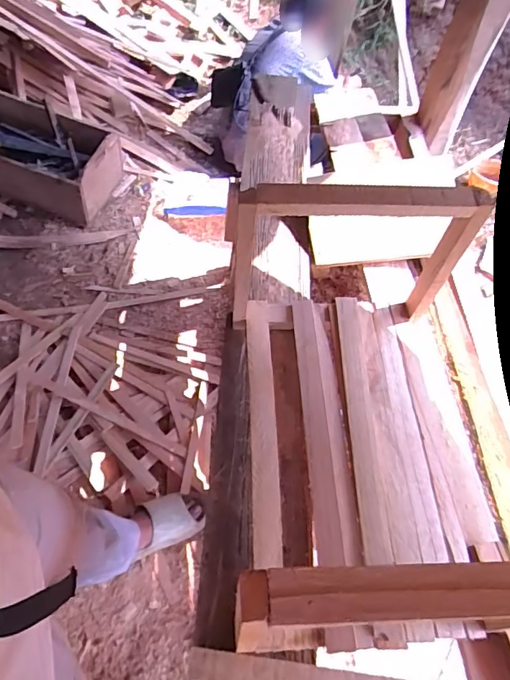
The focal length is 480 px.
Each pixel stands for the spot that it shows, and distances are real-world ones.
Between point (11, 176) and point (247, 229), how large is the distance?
4.656 feet

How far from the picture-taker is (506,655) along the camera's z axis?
58.8cm

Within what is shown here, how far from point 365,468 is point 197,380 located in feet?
2.808

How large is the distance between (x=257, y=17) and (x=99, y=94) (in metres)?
0.790

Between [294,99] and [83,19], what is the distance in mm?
1496

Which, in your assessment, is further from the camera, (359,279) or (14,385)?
(14,385)

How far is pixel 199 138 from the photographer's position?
203.4 centimetres

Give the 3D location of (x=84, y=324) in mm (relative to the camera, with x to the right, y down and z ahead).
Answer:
(-562, -51, 1584)

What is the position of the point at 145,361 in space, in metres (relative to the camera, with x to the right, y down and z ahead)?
(-0.348, 0.067, 1.520)

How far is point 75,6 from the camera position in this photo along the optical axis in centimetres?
213.0

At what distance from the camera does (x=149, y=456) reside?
4.410ft

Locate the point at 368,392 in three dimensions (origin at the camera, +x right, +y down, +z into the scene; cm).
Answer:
(17.9, 8.4, 75.9)

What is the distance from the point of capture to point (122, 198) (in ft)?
6.211

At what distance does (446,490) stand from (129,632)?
862 mm

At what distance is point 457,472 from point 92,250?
1472 millimetres

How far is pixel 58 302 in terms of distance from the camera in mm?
1631

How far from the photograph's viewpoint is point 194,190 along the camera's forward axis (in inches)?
73.02

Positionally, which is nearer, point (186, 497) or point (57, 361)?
point (186, 497)

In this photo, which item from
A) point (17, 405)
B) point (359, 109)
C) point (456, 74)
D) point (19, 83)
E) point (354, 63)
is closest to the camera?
point (456, 74)

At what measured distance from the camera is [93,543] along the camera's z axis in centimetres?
86.6

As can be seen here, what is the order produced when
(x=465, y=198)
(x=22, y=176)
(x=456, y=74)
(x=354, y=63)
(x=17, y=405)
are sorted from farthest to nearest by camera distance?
(x=354, y=63) > (x=22, y=176) > (x=17, y=405) > (x=456, y=74) > (x=465, y=198)

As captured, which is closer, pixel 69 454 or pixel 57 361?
pixel 69 454

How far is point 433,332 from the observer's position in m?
0.861
